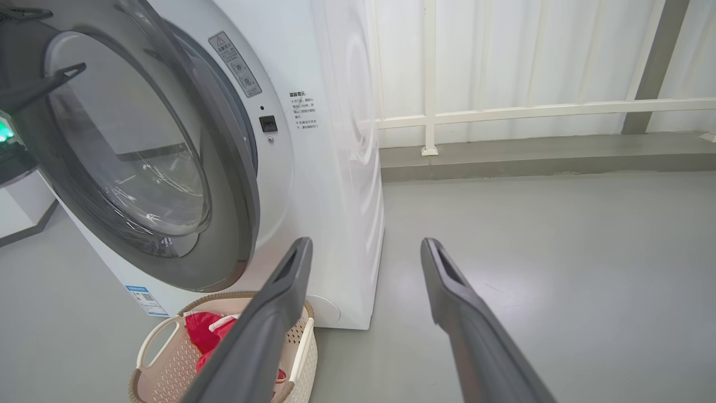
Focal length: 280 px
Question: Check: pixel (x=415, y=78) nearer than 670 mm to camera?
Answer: Nope.

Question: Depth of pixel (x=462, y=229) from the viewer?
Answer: 864 mm.

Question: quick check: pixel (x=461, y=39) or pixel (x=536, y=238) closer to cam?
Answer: Pixel (x=536, y=238).

